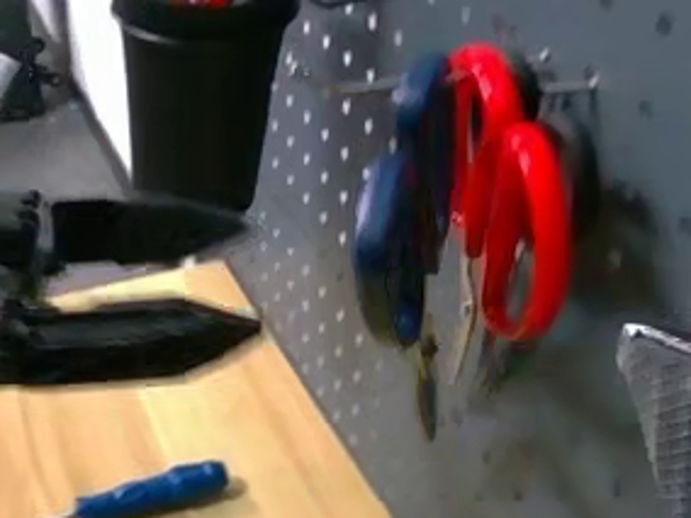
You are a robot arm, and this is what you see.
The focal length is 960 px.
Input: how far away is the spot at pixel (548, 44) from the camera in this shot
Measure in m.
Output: about 0.322 m
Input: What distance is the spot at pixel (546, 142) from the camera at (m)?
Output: about 0.266 m
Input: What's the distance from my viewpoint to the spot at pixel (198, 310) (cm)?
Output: about 32.0 cm
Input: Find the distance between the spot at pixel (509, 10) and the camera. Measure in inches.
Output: about 13.3 in
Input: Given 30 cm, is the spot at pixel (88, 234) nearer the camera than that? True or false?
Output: false
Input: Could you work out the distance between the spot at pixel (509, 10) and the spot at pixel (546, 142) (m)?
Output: about 0.090 m
